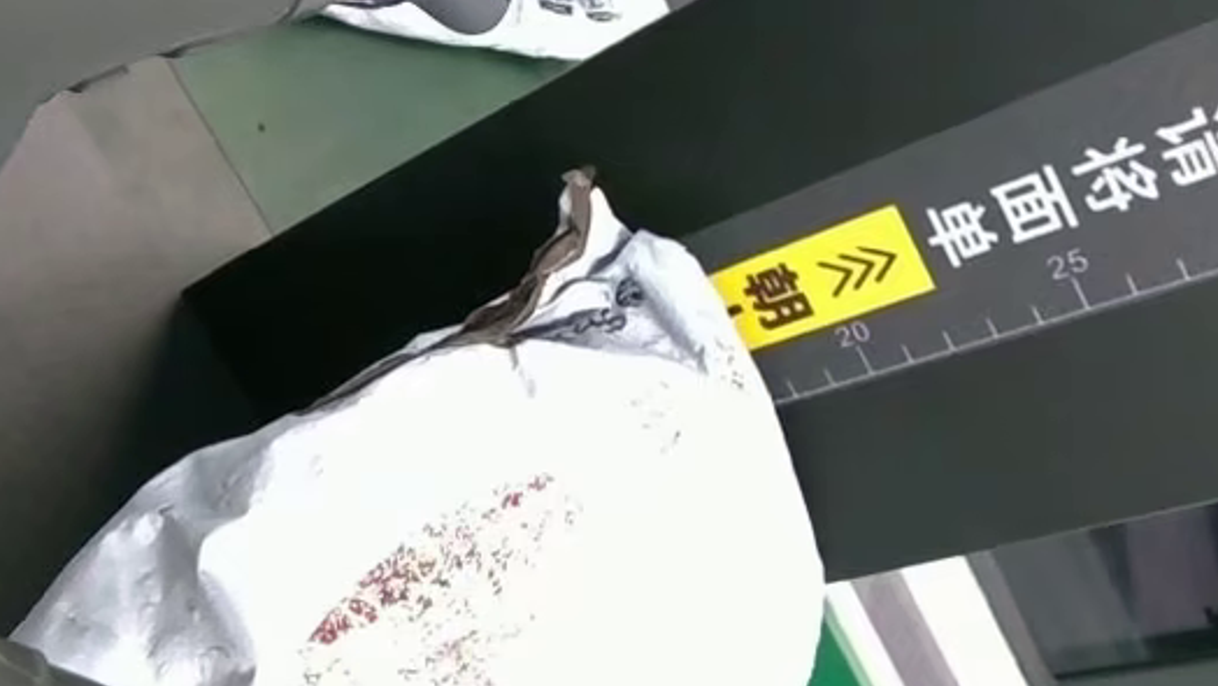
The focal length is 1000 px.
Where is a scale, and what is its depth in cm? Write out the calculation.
Position in the image: (1058, 238)
Edges: (1002, 107), (1085, 310)
Size in the image = √((1085 − 1002)² + (310 − 107)²) = 219 px
True size ≈ 4.1 cm
Depth = focal length × true size / size in the image = 1000 × 4.1 / 219 = 18.7 cm
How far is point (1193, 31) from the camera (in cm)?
16.2
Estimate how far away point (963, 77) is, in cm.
17.9
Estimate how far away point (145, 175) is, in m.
0.282
